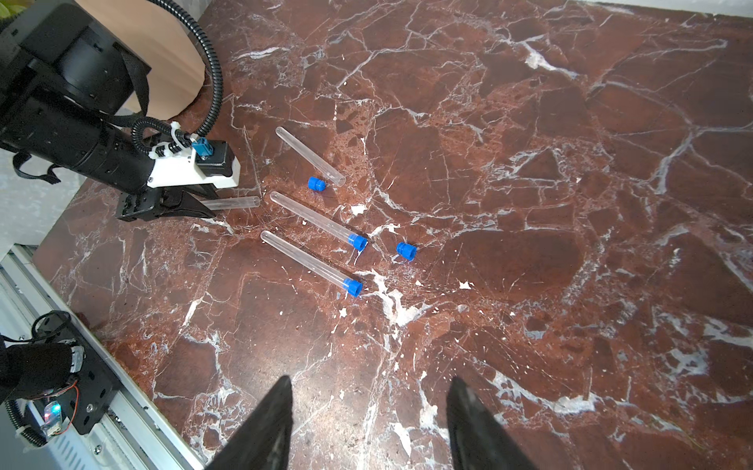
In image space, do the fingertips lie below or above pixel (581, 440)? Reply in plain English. The fingertips appear above pixel (581, 440) in the picture.
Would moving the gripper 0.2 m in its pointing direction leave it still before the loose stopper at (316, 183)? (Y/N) Y
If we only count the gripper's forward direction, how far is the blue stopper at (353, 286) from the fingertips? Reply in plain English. That'd be 0.190 m.
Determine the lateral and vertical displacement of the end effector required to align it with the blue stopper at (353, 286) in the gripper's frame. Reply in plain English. Go 0.019 m left and 0.099 m down.
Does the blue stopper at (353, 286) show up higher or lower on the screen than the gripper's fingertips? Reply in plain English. In the picture, the blue stopper at (353, 286) appears higher than the gripper's fingertips.
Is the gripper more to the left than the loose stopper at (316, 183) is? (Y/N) N
